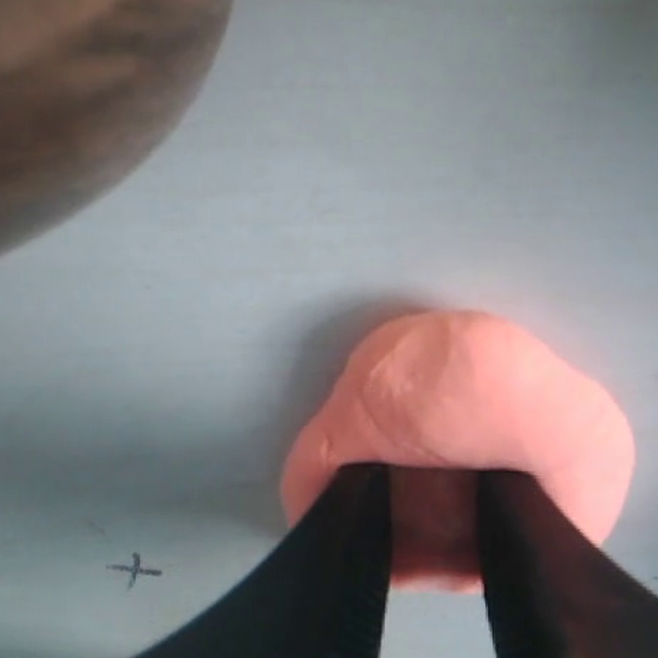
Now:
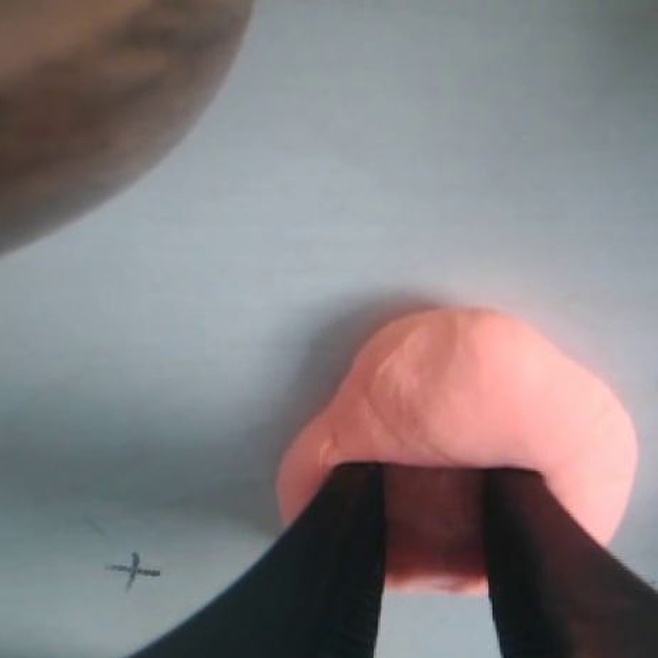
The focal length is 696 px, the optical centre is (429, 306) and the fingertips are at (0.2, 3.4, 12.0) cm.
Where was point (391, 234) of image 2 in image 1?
[380, 229]
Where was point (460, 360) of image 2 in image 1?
[454, 364]
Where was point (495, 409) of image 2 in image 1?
[490, 413]
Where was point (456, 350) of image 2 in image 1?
[450, 354]
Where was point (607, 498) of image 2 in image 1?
[603, 500]
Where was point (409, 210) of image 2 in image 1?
[398, 203]
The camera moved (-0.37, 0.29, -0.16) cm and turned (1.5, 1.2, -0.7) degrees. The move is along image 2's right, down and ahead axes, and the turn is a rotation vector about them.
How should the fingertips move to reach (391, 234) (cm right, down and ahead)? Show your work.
In image 1: (380, 229)
Lens distortion: small
With the camera's turn undone = (380, 229) rotated by (-1.5, -1.2, 0.7) degrees = (366, 247)
Disparity in x = 366 − 391 = -25 px
Pixels from centre = 366 − 429 = -63 px
Depth = (focal length × move right − pixels from centre × move ahead) ÷ disparity = (696 × (-0.37) − (-63) × (-0.16)) ÷ (-25) = (-257.52 − 10.08) ÷ (-25) = -267.6 ÷ (-25) = 10.7 cm
Right of the camera = (x − centre x) × depth ÷ focal length = (391 − 429) × 10.7 ÷ 696 = -0.6 cm
Down from the camera = (y − centre y) × depth ÷ focal length = (234 − 306) × 10.7 ÷ 696 = -1.1 cm
Offset = (right, down, depth) − fingertips = (-0.6, -1.1, 10.7) − (0.2, 3.4, 12.0) = (-0.8, -4.5, -1.3) cm
Between the fingers? no
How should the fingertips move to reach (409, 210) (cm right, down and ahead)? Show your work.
In image 1: (398, 203)
Lens distortion: small
With the camera's turn undone = (398, 203) rotated by (-1.5, -1.2, 0.7) degrees = (385, 221)
Disparity in x = 385 − 409 = -24 px
Pixels from centre = 385 − 429 = -44 px
Depth = (focal length × move right − pixels from centre × move ahead) ÷ disparity = (696 × (-0.37) − (-44) × (-0.16)) ÷ (-24) = (-257.52 − 7.04) ÷ (-24) = -264.56 ÷ (-24) = 11.0 cm
Right of the camera = (x − centre x) × depth ÷ focal length = (409 − 429) × 11.0 ÷ 696 = -0.3 cm
Down from the camera = (y − centre y) × depth ÷ focal length = (210 − 306) × 11.0 ÷ 696 = -1.5 cm
Offset = (right, down, depth) − fingertips = (-0.3, -1.5, 11.0) − (0.2, 3.4, 12.0) = (-0.5, -4.9, -1.0) cm
Between the fingers? no
